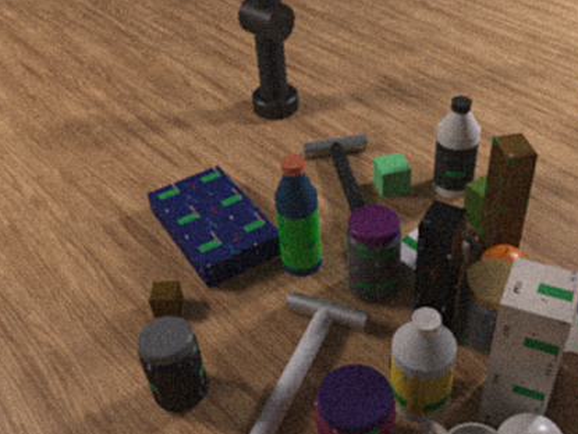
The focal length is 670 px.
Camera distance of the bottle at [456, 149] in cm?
98.1 cm
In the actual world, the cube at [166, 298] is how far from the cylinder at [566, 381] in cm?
50.0 cm
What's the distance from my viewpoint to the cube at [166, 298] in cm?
88.8 cm
